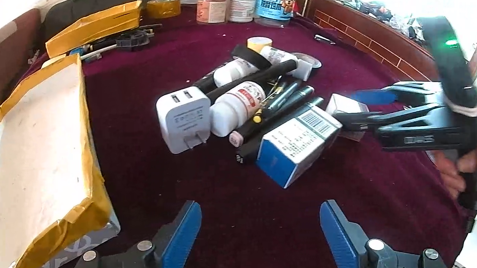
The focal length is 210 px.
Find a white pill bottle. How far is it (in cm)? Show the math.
Position in the image: (239, 104)
Edges: (224, 93), (245, 121)
Size in the image = √((245 − 224)² + (121 − 93)²) = 35 px
True size ≈ 3.3 cm
Depth = focal length × true size / size in the image = 210 × 3.3 / 35 = 19.8 cm
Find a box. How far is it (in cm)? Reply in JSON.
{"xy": [287, 150], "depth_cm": 15.2}
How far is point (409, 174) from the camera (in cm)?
21.0
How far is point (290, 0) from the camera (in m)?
0.444
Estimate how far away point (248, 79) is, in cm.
23.1
